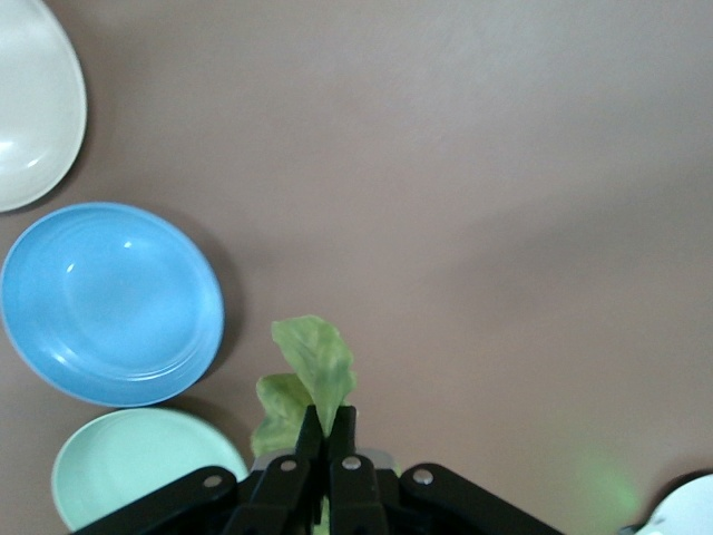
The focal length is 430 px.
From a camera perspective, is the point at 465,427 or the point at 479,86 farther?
the point at 465,427

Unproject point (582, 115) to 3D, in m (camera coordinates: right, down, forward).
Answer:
(0.202, -0.140, 0.388)

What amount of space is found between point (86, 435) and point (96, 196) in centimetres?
23.8

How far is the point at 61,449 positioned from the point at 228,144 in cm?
34.2

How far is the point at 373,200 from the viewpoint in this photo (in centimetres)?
40.3

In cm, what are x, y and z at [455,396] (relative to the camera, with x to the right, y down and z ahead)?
(10.3, 13.7, 46.4)

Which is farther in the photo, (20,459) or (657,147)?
(20,459)

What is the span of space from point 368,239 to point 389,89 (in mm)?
135

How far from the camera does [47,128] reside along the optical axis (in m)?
0.361

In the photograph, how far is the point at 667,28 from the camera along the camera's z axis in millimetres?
370

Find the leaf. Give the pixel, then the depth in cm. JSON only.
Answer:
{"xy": [313, 373], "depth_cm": 16.3}

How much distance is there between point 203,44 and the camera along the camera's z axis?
36.0 cm

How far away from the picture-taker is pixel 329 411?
0.152 m

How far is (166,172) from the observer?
38.8 centimetres

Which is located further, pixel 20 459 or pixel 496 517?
pixel 20 459

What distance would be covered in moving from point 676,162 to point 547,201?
4.96 inches

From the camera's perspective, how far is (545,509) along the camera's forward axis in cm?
51.1

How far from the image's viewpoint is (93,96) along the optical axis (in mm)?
367
